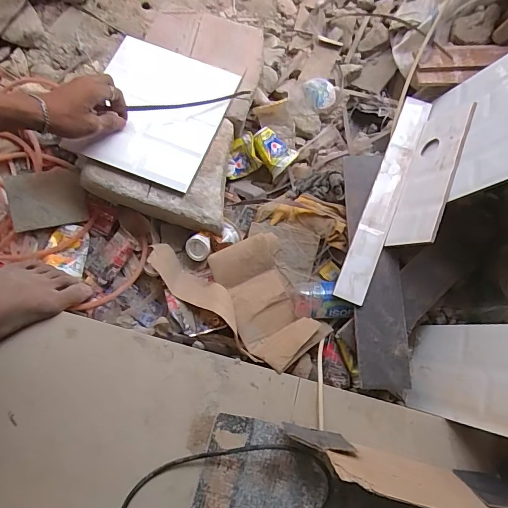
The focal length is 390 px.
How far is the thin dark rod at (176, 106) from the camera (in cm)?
66.1
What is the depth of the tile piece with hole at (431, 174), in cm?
64.7
